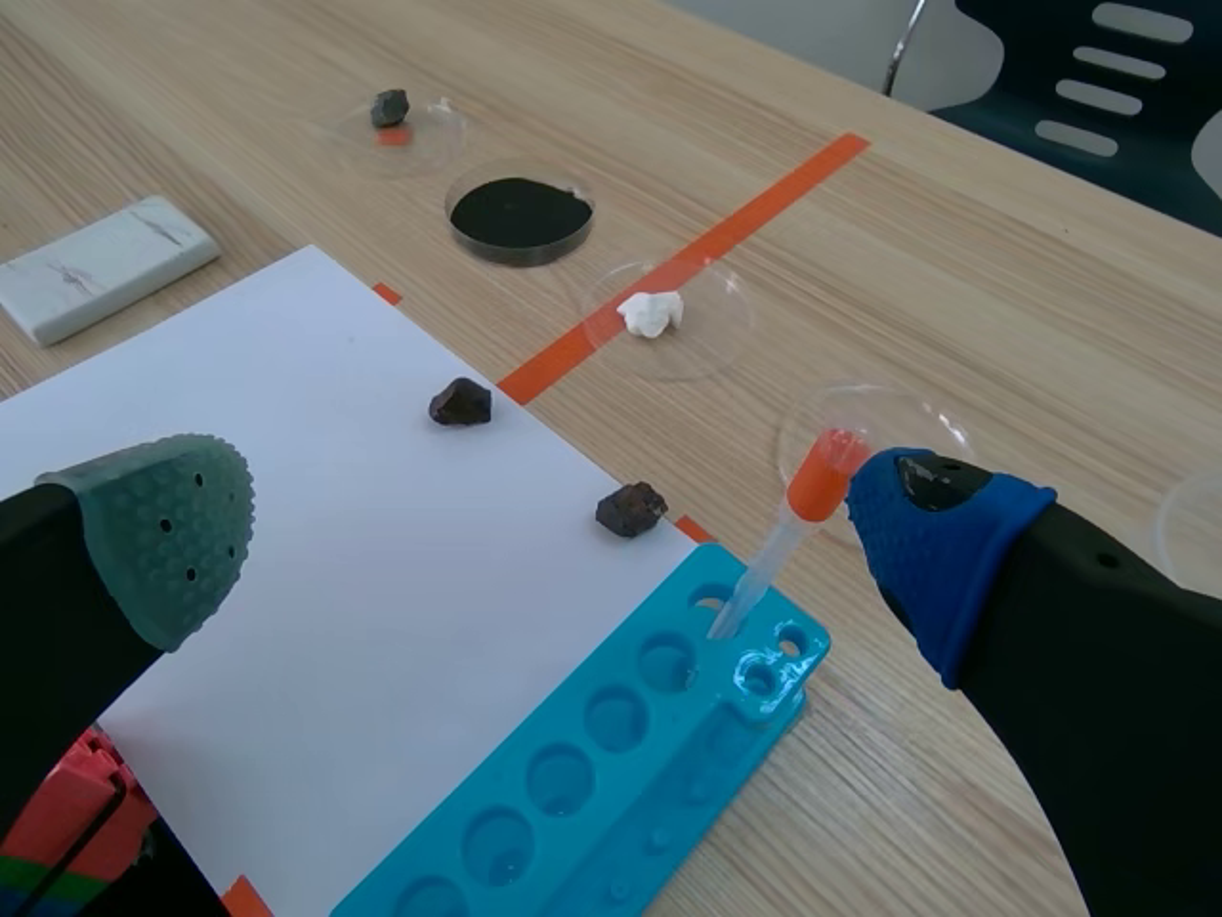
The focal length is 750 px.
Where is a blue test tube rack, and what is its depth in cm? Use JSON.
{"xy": [590, 782], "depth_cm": 24.3}
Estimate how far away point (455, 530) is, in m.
0.318
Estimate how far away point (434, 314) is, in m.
0.395
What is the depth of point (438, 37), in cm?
57.2
